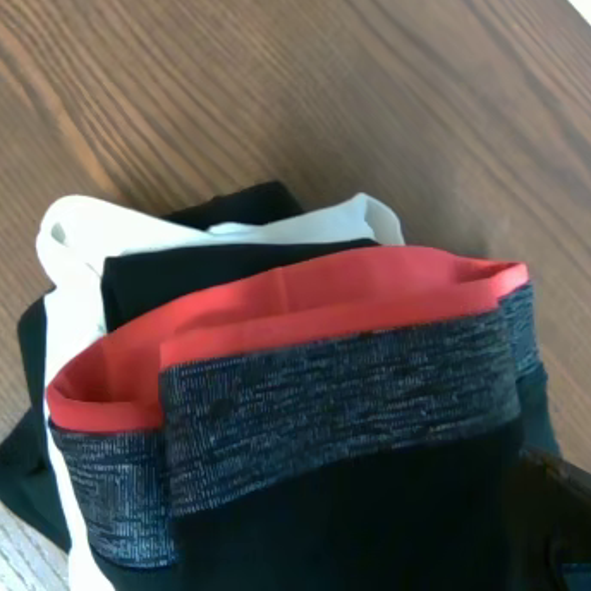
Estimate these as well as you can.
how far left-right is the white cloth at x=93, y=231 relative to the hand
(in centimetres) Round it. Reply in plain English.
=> Laterally, the white cloth at x=93, y=231 lies away from the gripper tips by 5 cm left.
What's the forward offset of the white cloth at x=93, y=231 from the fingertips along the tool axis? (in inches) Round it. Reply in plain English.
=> In the pointing direction, the distance still to close between the jaws and the white cloth at x=93, y=231 is 4 in.
